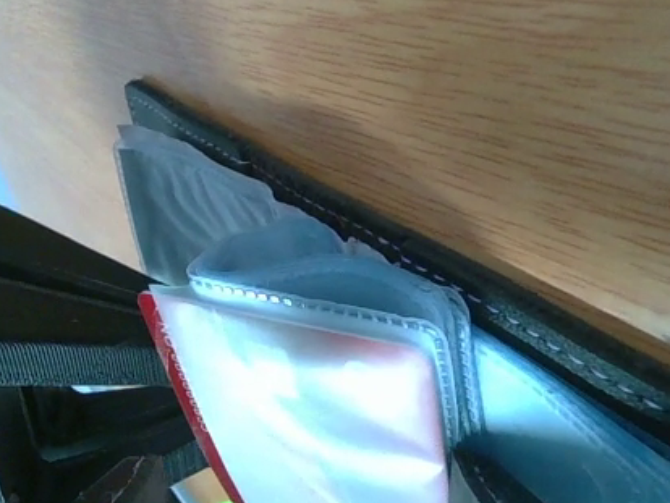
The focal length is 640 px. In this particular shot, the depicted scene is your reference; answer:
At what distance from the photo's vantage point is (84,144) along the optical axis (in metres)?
0.230

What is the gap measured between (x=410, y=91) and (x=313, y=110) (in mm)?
23

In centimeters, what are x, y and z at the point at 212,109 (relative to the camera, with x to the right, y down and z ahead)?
(-2.5, -2.9, 12.8)

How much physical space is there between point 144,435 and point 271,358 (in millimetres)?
54

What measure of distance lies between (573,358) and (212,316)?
54 mm

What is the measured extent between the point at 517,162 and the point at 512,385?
28 millimetres

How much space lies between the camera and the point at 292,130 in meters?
0.107

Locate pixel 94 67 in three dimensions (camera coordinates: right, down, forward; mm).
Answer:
(-69, -53, 180)

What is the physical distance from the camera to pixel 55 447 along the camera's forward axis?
13.3 cm

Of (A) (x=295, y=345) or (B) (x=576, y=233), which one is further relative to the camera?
(A) (x=295, y=345)

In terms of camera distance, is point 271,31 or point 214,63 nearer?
point 271,31

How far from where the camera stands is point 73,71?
20.1cm

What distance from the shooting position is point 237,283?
95 millimetres

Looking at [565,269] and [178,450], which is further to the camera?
[178,450]

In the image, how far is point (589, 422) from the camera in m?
0.074

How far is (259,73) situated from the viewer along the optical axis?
10.7 cm

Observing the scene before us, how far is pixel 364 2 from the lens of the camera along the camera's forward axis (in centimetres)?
8.0

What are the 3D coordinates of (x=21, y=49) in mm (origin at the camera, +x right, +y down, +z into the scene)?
(-125, -81, 248)

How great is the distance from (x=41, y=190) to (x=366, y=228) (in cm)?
32.9

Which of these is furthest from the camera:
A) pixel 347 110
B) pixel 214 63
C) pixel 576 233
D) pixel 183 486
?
pixel 183 486

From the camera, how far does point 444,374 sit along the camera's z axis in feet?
0.275

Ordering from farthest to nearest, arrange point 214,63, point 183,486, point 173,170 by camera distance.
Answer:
point 183,486, point 173,170, point 214,63

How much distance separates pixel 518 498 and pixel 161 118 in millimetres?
112
